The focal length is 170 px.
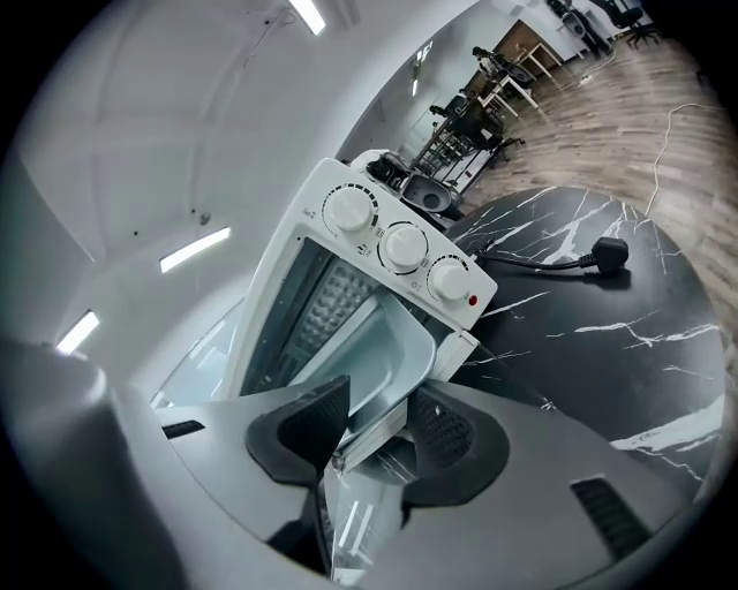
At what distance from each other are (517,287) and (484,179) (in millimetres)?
2875

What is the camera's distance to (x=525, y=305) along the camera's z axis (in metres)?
0.168

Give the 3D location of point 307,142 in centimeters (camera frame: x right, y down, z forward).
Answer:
(-118.1, -257.6, 227.7)

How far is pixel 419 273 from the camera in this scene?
17.4 cm

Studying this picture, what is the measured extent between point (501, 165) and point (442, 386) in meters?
3.026

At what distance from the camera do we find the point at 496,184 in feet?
5.547

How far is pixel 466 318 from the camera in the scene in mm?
194

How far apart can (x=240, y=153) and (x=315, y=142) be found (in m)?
1.273

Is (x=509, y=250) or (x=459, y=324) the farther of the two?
(x=509, y=250)

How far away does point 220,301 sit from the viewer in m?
2.592

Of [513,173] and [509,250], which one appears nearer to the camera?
[509,250]

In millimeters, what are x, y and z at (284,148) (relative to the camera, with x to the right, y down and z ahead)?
(-1591, -2510, 2255)

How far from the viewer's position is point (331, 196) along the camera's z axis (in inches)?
5.74

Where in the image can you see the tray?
[388,341]

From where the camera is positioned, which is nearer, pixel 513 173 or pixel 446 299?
pixel 446 299

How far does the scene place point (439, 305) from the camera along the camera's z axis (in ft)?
0.608

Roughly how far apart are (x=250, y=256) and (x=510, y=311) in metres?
4.624

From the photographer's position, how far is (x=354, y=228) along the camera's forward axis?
0.144 meters
